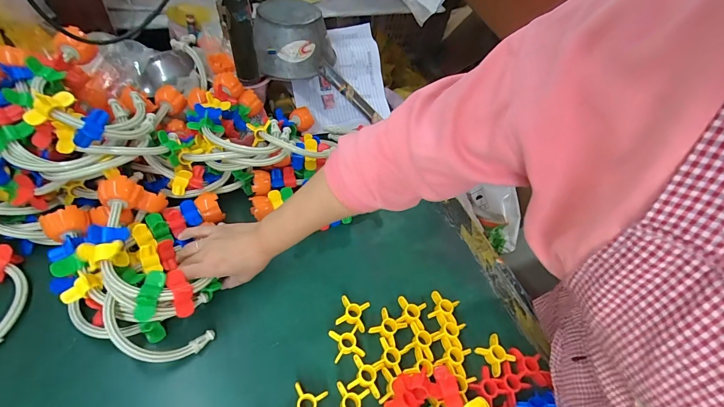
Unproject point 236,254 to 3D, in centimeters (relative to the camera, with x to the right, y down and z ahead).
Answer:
(-16.0, 6.5, 43.0)

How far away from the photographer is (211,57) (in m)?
0.625

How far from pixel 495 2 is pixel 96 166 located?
1121mm

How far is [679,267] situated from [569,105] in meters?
0.105

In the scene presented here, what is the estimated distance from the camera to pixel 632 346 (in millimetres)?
211

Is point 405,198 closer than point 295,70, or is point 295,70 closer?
point 405,198

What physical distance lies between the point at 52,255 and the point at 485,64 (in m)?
0.522

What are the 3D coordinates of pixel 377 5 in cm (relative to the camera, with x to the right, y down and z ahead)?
(4.6, -59.3, 101.4)

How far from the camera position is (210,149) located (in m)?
0.537

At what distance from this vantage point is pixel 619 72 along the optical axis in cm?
18.5

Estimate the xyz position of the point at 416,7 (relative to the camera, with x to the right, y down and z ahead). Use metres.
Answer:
(0.135, -0.494, 0.857)

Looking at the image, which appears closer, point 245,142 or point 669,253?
point 669,253

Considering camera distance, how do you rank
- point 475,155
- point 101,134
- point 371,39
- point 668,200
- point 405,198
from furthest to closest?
point 371,39, point 101,134, point 405,198, point 475,155, point 668,200

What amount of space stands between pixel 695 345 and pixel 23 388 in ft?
2.009

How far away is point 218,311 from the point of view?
1.540 ft

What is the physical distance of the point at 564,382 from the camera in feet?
1.330

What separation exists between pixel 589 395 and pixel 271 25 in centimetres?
70.6

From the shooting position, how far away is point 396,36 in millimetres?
1538

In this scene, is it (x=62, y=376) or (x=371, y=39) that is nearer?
(x=62, y=376)

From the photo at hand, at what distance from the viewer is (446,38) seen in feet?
5.674

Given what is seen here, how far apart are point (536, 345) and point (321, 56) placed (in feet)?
2.089

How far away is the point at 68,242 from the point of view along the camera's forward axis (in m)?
0.412

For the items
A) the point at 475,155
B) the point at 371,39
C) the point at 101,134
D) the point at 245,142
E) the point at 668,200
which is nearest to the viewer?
the point at 668,200
